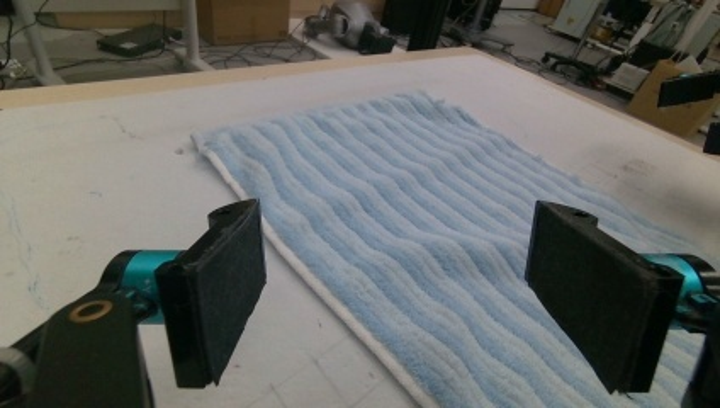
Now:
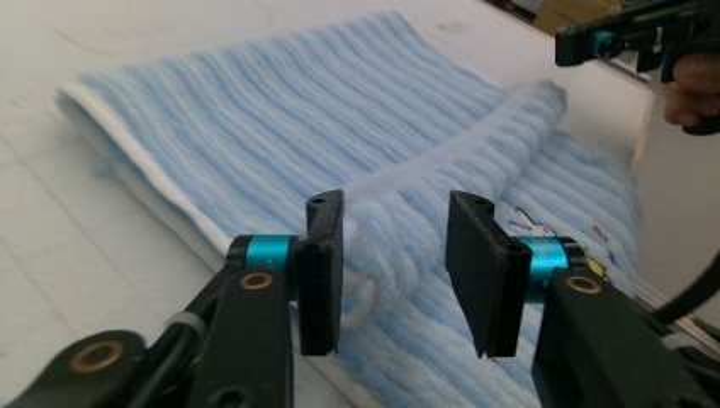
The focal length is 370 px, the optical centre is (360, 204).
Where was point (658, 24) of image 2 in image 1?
out of view
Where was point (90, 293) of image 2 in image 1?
out of view
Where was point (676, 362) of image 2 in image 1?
on the gripper
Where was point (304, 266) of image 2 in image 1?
on the gripper
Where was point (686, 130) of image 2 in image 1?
out of view
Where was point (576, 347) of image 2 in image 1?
on the gripper
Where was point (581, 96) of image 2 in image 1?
out of view
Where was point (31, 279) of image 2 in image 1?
out of view
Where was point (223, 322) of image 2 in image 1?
on the gripper
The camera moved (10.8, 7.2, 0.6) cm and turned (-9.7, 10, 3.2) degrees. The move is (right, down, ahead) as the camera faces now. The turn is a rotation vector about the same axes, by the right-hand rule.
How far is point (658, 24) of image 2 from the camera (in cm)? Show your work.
In image 1: out of view, so can't triangulate
Estimated depth ≈ 23.1 cm
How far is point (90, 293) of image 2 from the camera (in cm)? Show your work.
In image 1: out of view, so can't triangulate
Estimated depth ≈ 11.9 cm
